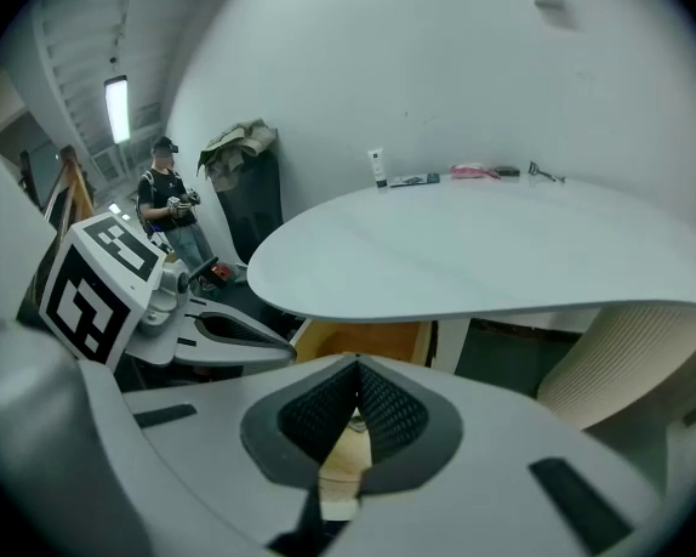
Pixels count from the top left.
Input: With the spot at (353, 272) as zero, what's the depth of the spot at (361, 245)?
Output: 1.8 inches behind.
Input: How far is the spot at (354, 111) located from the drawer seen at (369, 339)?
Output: Looks like 28.7 inches.
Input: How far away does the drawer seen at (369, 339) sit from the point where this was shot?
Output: Its depth is about 15.2 inches.
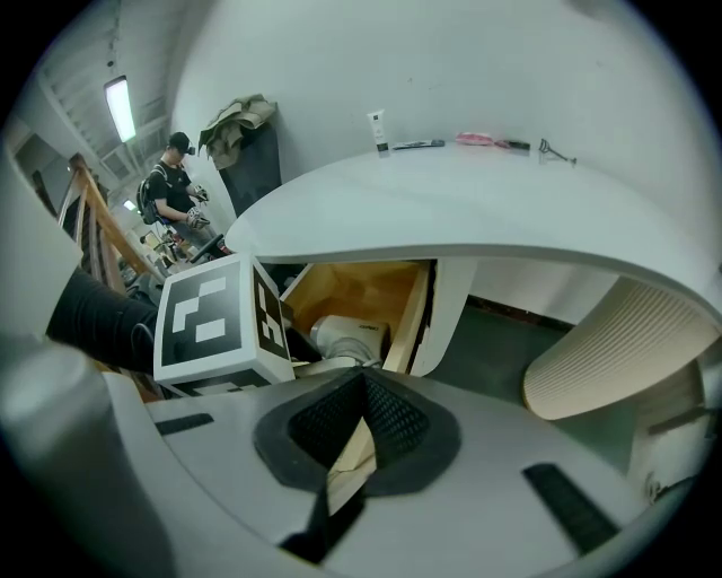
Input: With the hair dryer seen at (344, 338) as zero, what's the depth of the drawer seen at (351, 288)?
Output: 5.7 inches behind.
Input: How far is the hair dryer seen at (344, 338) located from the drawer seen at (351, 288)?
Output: Looks like 6.3 inches.
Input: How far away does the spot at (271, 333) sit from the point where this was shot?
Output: Its depth is about 3.7 inches.
